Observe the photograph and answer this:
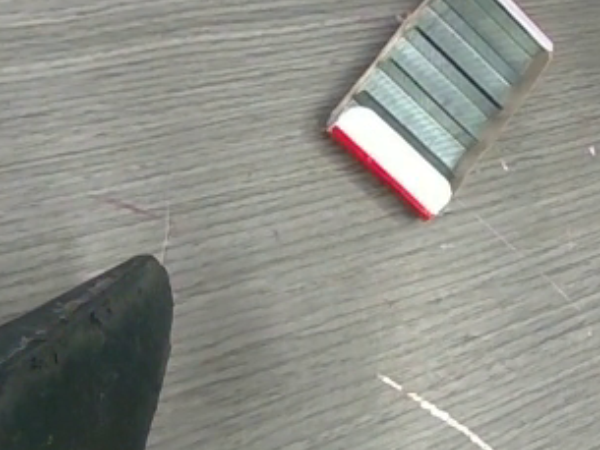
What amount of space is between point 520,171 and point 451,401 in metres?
0.07

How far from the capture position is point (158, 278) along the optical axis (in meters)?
0.15

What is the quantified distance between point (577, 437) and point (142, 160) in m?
0.15

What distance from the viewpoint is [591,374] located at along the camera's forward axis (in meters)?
0.25

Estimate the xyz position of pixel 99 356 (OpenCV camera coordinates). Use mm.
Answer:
(-27, 18, 124)

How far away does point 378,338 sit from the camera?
23.2cm

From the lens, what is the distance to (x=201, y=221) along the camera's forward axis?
22.0 cm

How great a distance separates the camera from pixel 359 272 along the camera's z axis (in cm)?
23.3

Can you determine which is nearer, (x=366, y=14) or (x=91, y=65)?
(x=91, y=65)

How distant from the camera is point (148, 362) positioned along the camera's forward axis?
0.14 m

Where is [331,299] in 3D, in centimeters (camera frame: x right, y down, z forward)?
(0.9, 2.0, 22.9)

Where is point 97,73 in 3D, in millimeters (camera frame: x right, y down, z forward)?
(-48, -37, 216)

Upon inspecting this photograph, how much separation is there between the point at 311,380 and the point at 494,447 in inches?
2.32

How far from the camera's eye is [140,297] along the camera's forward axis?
0.458 feet

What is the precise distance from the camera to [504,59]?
0.25 m

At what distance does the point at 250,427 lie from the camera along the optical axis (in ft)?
0.72

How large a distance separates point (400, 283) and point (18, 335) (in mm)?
138

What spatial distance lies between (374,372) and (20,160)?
10.3 centimetres

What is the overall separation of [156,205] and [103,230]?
0.01 metres

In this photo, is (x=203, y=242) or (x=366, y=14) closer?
(x=203, y=242)

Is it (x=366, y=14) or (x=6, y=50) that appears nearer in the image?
(x=6, y=50)
